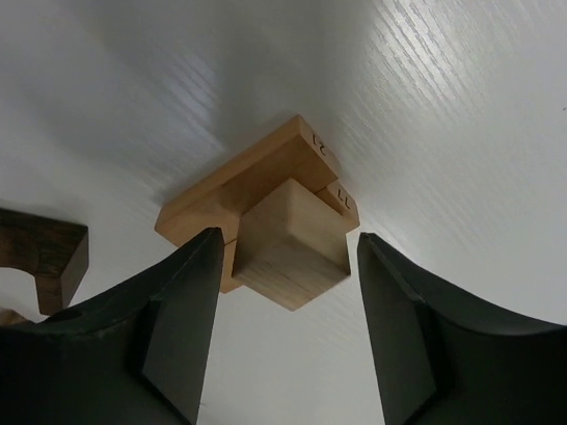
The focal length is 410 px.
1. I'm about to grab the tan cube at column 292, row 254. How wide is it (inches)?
1.7 in
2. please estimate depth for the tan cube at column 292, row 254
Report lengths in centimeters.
13.2 cm
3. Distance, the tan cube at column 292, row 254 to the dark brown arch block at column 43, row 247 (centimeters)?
11.1 cm
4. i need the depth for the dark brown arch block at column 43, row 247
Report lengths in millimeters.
170 mm
